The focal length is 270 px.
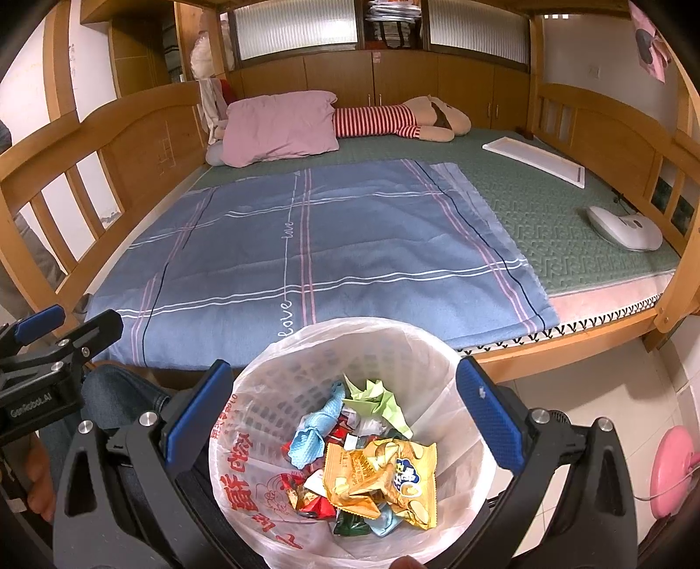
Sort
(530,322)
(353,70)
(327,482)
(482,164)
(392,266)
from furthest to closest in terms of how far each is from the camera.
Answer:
(353,70) → (482,164) → (392,266) → (530,322) → (327,482)

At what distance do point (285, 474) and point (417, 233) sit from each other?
48.3 centimetres

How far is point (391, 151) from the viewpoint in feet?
3.079

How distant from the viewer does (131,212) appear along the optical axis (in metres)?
0.636

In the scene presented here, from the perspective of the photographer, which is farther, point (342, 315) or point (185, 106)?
point (185, 106)

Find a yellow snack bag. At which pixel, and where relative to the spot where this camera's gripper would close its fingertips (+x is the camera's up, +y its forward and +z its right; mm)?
(385, 477), offset (-140, 70, 34)

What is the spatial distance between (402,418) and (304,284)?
10.34 inches

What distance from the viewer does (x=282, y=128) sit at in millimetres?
970

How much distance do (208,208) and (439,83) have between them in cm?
144.2

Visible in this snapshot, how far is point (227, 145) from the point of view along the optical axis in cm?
95.0

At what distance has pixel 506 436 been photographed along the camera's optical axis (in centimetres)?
6.6

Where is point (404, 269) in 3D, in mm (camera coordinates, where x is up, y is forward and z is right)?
(26, 456, 98)

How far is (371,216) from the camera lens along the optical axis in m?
0.586

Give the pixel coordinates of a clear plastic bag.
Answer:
(438, 350)

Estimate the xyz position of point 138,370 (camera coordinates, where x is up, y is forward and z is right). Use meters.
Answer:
(-0.164, 0.385, -0.400)

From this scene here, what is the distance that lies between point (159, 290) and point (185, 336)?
164 millimetres

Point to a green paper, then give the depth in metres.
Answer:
(381, 398), 0.347 metres

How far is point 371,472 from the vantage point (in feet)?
0.800

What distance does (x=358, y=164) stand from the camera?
848 mm

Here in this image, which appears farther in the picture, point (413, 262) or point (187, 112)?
point (187, 112)
